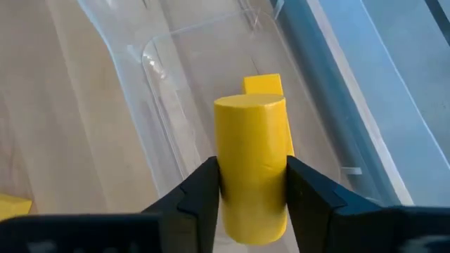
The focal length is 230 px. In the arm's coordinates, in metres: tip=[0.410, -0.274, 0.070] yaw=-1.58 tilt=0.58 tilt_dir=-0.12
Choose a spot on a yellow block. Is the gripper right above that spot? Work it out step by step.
Yellow block: at (250, 120)
Going straight down, the gripper lands at: (250, 166)
Gap right in the image ≈ -0.005 m
Gap up in the image ≈ 0.014 m
Image right, in the arm's axes = (cos(yaw), sin(yaw)) = (cos(-1.58), sin(-1.58)) = (-0.009, -1.000)
Image up, in the arm's axes = (-sin(yaw), cos(yaw)) = (1.000, -0.009)
Move = gap right · image right + gap up · image up = -0.005 · (-0.009, -1.000) + 0.014 · (1.000, -0.009) = (0.014, 0.005) m
New position = tip + move = (0.410, -0.274) + (0.014, 0.005) = (0.424, -0.269) m
Length of the move = √(0.014² + 0.005²) = 0.015 m
Lined up (within 0.02 m)? 0.015 < 0.02, so yes
